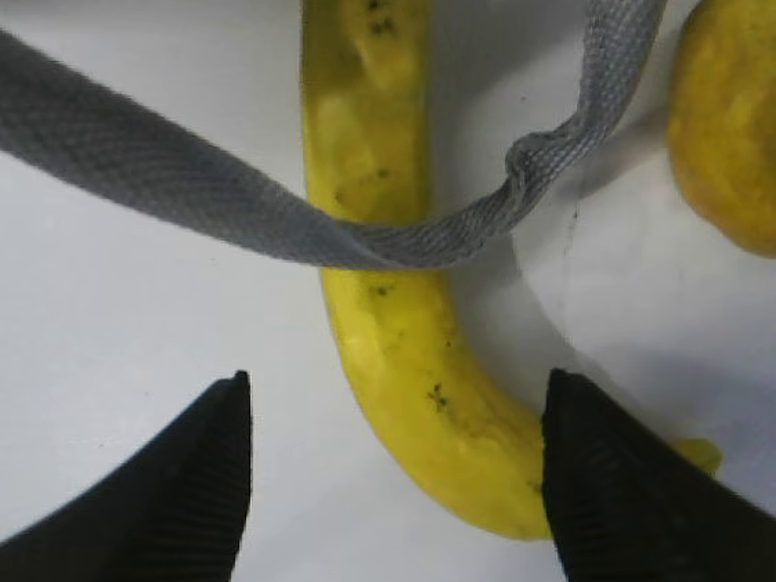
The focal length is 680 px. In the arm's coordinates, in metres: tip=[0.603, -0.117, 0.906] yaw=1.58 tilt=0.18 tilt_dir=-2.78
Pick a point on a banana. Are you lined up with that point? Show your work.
Banana: at (397, 324)
Where the gripper would land: (401, 327)
Gap right in the image ≈ -0.001 m
Gap up in the image ≈ 0.000 m
Image right, in the arm's axes = (cos(yaw), sin(yaw)) = (cos(1.58), sin(1.58)) = (-0.009, 1.000)
Image up, in the arm's axes = (-sin(yaw), cos(yaw)) = (-1.000, -0.009)
Move = gap right × image right + gap up × image up = -0.001 × (-0.009, 1.000) + 0.000 × (-1.000, -0.009) = (0.000, -0.001) m
Goal = tip + move = (0.603, -0.117) + (0.000, -0.001) = (0.603, -0.118) m
Distance to move = √(0.000² + (-0.001)²) = 0.001 m
Lined up (within 0.02 m)? 0.001 < 0.02, so yes
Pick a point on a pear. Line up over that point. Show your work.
Pear: at (764, 125)
Where the gripper would land: (401, 327)
Gap right in the image ≈ 0.077 m
Gap up in the image ≈ 0.049 m
Image right, in the arm's axes = (cos(yaw), sin(yaw)) = (cos(1.58), sin(1.58)) = (-0.009, 1.000)
Image up, in the arm's axes = (-sin(yaw), cos(yaw)) = (-1.000, -0.009)
Move = gap right × image right + gap up × image up = 0.077 × (-0.009, 1.000) + 0.049 × (-1.000, -0.009) = (-0.050, 0.077) m
Goal = tip + move = (0.603, -0.117) + (-0.050, 0.077) = (0.553, -0.040) m
Distance to move = √((-0.050)² + 0.077²) = 0.092 m
Lined up before the move (within 0.02 m)? 0.092 ≥ 0.02, so no
